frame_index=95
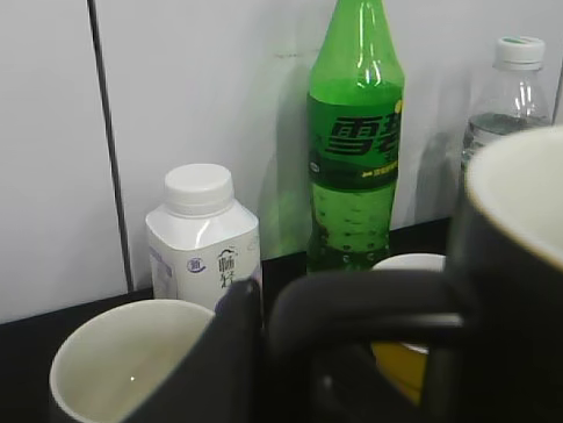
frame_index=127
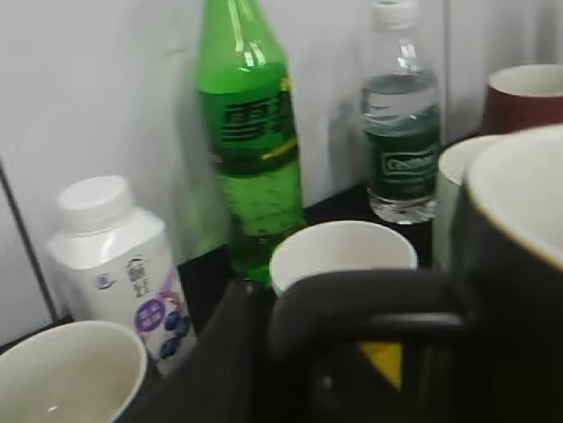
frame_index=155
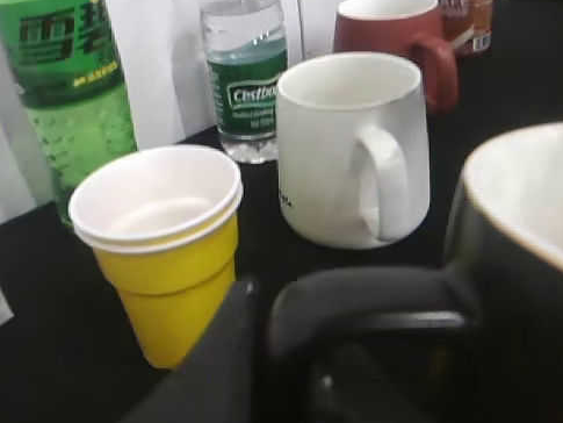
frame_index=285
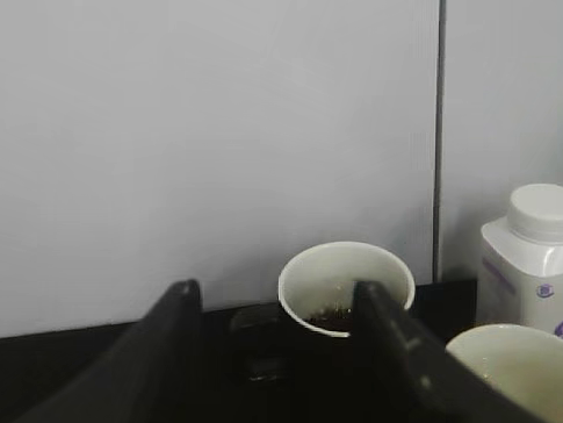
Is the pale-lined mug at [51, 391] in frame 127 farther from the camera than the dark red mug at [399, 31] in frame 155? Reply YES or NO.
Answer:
NO
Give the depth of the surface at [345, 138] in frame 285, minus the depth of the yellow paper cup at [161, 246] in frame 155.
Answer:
17.4 cm
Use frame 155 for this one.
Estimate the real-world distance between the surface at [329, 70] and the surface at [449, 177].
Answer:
10.2 cm
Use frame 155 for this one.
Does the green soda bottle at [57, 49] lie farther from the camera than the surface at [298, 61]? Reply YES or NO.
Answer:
NO
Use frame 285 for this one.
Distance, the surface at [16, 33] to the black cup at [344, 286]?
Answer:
25.6 cm
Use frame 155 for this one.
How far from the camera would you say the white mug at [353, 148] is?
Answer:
27.4 cm
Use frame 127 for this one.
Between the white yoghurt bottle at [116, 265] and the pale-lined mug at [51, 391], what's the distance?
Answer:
6.5 cm
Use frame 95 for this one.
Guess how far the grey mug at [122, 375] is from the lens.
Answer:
25.7 cm
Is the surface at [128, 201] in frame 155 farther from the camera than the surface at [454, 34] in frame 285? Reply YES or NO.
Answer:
NO
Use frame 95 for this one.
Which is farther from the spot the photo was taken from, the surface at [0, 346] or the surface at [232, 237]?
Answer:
the surface at [0, 346]
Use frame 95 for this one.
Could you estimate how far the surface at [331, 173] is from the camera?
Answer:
34.1 cm
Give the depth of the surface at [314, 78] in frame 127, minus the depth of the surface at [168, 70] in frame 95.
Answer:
8.1 cm
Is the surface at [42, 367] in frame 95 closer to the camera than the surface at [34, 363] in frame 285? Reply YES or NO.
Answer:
YES
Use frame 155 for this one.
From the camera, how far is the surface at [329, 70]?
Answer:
31.6 cm
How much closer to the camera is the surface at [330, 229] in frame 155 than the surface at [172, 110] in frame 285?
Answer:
5.6 cm
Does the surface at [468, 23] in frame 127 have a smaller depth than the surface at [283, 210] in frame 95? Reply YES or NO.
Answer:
NO
